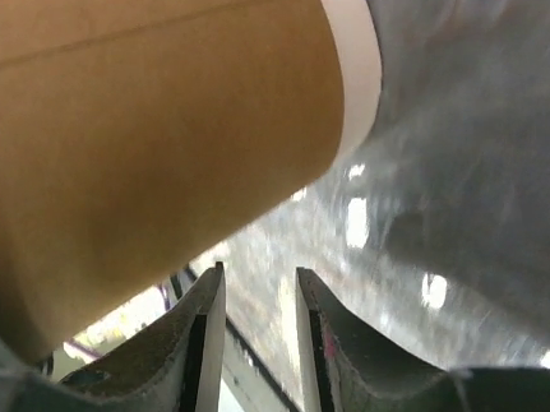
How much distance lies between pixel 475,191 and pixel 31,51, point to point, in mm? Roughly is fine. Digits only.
82
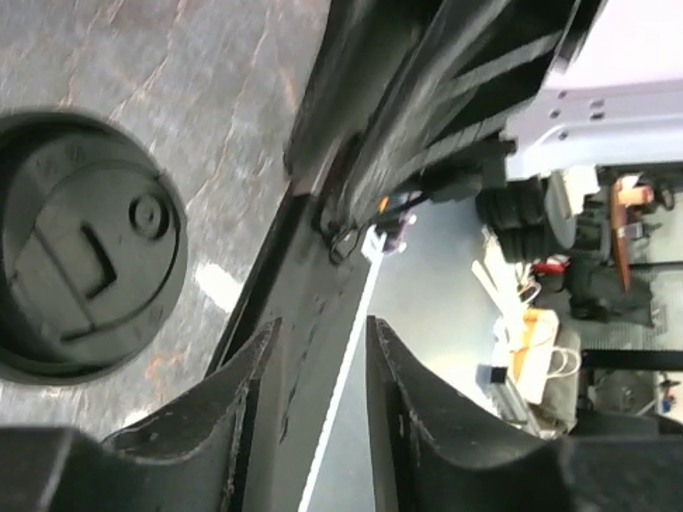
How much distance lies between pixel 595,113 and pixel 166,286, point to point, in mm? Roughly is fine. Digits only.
355
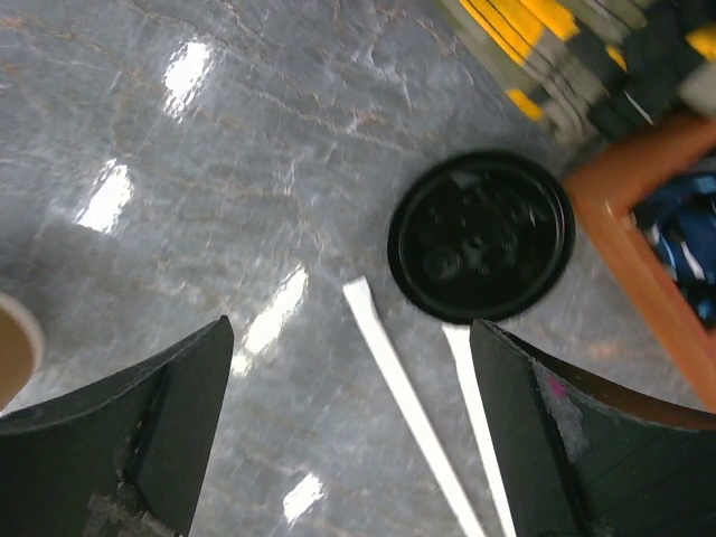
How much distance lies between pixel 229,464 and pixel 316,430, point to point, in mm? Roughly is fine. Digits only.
63
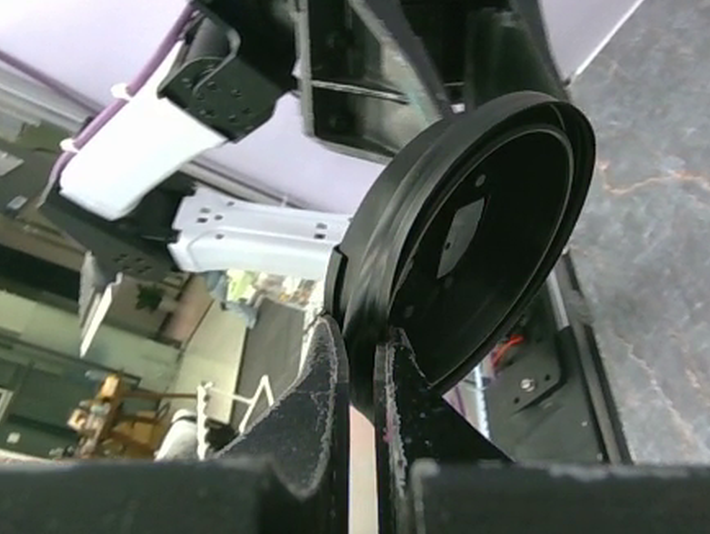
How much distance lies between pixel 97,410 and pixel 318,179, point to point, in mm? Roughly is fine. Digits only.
4644
